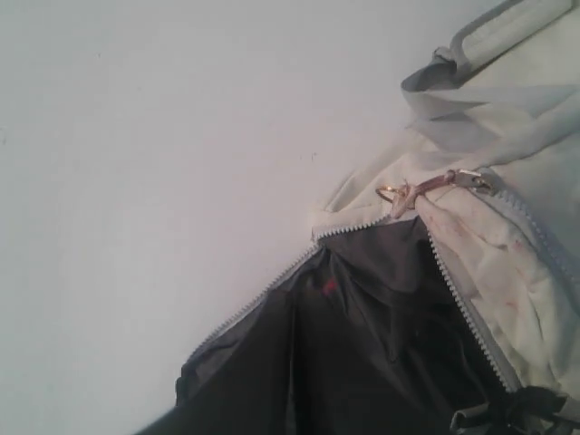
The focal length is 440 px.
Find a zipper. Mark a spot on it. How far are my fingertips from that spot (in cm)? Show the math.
Where the fingertips would meet: pixel (294, 316), depth ≈ 12.0 cm
Zipper: pixel (314, 248), depth ≈ 36.3 cm
Ahead = object depth - fingertip depth = 36.3 - 12.0 = 24.3 cm
Right of the fingertips ≈ 2.0 cm
Down from the fingertips ≈ 1.0 cm
Total distance = √(ahead² + right² + down²) = √(24.3² + 2.0² + 1.0²) = 24.4 cm
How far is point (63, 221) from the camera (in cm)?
41.3
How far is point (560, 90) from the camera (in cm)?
27.9
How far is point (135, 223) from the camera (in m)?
0.411
